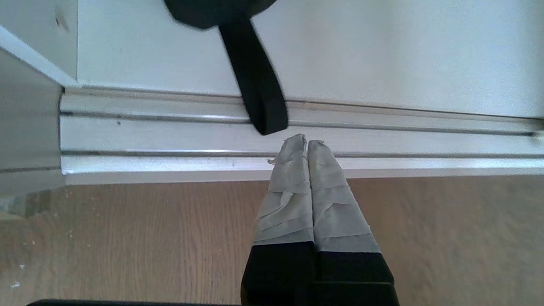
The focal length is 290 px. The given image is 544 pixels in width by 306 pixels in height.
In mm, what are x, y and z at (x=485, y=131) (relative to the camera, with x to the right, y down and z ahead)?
(358, -36, 473)

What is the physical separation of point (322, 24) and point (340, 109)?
4.46 inches

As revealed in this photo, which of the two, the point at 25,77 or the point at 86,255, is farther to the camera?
the point at 86,255

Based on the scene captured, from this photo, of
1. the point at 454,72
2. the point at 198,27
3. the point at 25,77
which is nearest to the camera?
the point at 25,77

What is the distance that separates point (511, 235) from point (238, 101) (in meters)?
0.628

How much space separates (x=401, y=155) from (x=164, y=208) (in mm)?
342

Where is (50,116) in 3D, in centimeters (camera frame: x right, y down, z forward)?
(-21.2, -3.5, 27.8)

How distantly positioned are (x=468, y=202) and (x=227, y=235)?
46.6 centimetres

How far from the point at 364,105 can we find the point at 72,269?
1.412 feet

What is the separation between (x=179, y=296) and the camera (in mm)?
383

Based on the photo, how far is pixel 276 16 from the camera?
36.1cm

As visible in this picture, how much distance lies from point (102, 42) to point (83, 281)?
28.1 cm

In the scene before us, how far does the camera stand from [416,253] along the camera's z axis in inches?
19.86

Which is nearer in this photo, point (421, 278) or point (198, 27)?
point (198, 27)

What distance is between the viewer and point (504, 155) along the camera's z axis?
0.484 meters

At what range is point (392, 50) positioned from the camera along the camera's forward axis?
16.30 inches

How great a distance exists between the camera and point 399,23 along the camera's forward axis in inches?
16.47

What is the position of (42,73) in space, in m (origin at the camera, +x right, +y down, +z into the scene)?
(-0.204, -0.071, 0.259)

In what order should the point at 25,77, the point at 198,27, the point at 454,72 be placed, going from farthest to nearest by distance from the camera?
the point at 454,72 → the point at 198,27 → the point at 25,77

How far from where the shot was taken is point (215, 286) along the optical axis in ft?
1.303

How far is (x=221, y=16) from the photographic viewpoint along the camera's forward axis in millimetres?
318

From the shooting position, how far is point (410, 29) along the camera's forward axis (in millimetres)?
424
